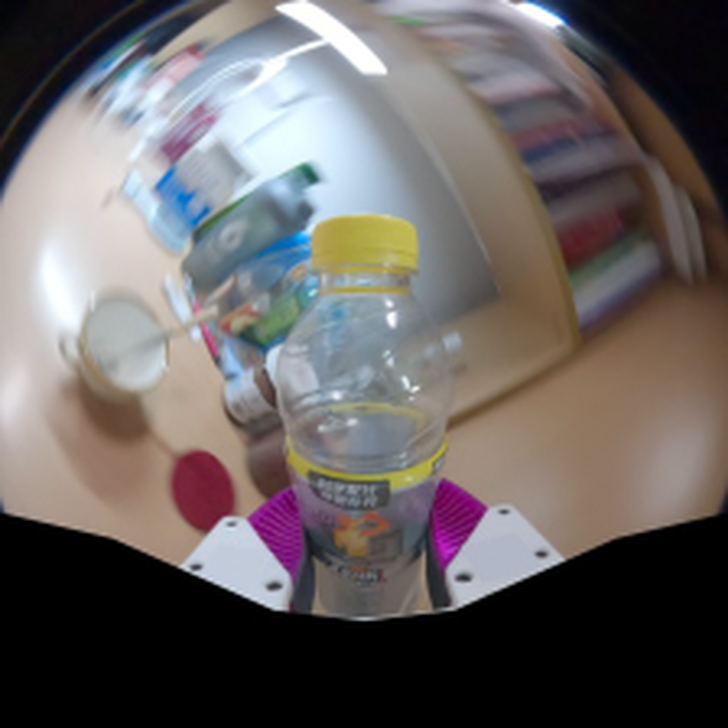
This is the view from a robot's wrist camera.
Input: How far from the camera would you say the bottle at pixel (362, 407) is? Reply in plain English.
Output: From the lens, the bottle at pixel (362, 407) is about 7.6 cm away.
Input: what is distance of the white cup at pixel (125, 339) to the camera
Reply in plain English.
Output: In this image, the depth of the white cup at pixel (125, 339) is roughly 19.1 cm.
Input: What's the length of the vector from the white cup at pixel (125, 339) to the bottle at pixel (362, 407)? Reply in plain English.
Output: distance from the white cup at pixel (125, 339) to the bottle at pixel (362, 407) is roughly 25.4 cm
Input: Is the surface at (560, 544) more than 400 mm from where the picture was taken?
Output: No.
